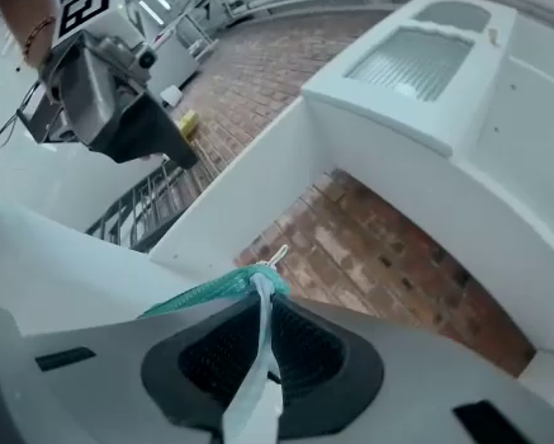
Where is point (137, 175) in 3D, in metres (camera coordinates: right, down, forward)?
(-0.837, -0.263, 0.960)

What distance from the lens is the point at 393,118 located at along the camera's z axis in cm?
21.5

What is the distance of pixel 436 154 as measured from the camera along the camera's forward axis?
19.2 cm

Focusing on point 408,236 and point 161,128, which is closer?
point 161,128

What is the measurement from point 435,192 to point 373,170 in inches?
5.87

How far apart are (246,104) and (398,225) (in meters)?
1.01

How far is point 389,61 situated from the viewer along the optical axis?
25.4 centimetres

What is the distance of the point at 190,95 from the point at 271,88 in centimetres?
117.9

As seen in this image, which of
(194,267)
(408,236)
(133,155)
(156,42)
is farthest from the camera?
(156,42)

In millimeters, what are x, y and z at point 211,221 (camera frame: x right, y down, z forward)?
(-153, 0, 429)

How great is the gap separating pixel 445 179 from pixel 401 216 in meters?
0.28

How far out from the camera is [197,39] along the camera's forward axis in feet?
6.29

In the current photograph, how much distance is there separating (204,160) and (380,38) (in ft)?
3.12

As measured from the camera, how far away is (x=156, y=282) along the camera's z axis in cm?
37.2

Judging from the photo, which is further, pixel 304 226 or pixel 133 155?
pixel 304 226

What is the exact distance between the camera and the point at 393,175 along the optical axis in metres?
0.32

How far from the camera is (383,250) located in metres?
0.46

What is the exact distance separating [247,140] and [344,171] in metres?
0.52

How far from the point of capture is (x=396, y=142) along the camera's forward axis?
243 millimetres

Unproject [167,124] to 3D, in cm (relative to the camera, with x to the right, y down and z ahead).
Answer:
(-11.6, -10.1, 16.9)

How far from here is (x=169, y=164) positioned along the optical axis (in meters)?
0.93

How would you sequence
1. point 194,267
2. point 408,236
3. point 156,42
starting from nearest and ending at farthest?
point 408,236, point 194,267, point 156,42

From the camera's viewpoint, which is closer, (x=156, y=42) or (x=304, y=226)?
(x=304, y=226)
